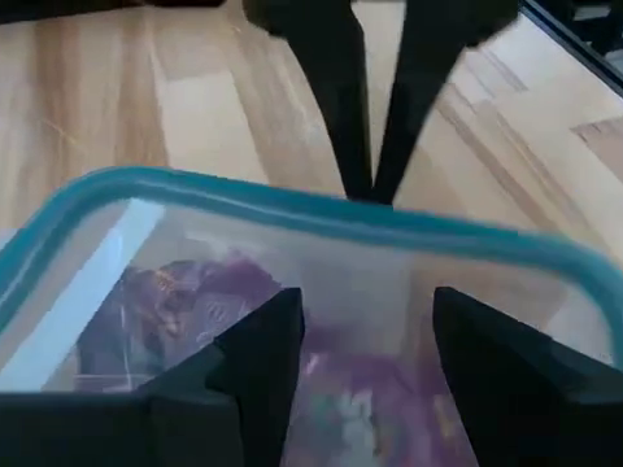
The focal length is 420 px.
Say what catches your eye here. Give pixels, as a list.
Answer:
- purple candy [183, 297]

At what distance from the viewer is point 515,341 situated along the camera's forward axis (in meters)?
0.072

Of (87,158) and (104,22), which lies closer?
(87,158)

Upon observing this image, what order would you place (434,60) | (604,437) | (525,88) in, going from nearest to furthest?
(604,437)
(434,60)
(525,88)

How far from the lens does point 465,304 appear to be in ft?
0.301

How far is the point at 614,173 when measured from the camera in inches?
6.98

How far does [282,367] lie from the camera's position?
0.082 metres

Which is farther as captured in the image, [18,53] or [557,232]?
[18,53]

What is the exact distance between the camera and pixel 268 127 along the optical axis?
0.630 ft

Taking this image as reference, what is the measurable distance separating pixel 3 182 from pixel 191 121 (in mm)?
79

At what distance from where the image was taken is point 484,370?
0.255ft

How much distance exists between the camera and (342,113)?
0.118 m

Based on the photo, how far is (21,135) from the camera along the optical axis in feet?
0.621

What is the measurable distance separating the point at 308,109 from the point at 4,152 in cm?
13.2

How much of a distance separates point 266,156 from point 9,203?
103mm

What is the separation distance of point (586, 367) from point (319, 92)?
0.295ft

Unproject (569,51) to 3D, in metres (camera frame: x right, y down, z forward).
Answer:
(0.140, -0.099, 0.220)

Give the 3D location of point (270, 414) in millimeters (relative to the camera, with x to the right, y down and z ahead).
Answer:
(-7, 32, 75)
